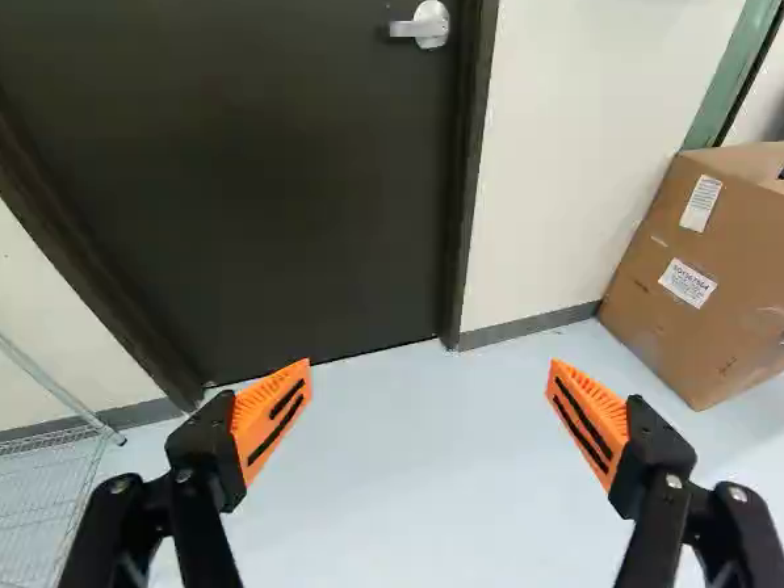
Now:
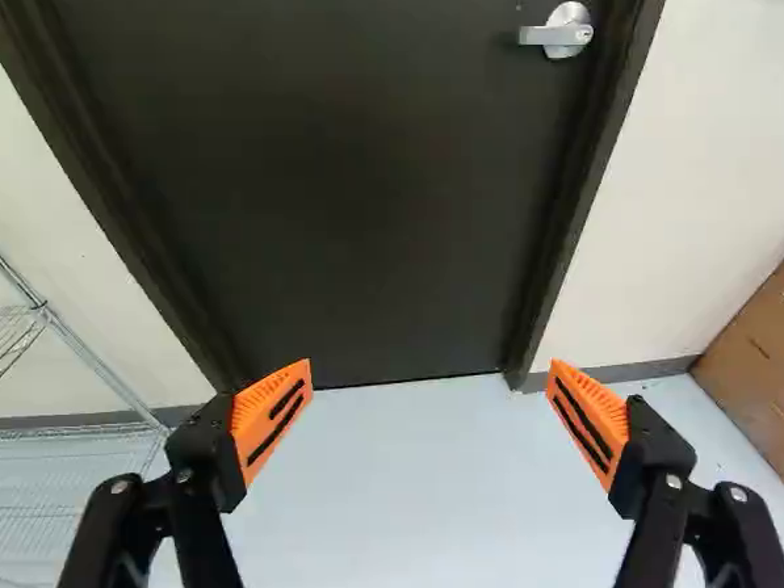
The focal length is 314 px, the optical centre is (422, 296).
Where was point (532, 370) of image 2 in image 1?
[462, 331]
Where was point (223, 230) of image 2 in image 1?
[146, 223]
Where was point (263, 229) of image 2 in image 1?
[186, 218]
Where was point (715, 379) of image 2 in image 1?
[615, 319]
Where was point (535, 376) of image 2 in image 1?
[465, 335]
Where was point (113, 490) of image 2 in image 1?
on the gripper
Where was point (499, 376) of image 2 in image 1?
[436, 340]
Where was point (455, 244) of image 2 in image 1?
[373, 220]
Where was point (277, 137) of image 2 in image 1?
[188, 129]
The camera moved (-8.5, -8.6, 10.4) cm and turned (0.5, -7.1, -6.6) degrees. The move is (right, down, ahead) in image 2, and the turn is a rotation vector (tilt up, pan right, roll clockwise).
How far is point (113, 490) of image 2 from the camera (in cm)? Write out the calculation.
Match in image 1: it moves with the camera, so can't triangulate
Depth ~ 9.9 cm
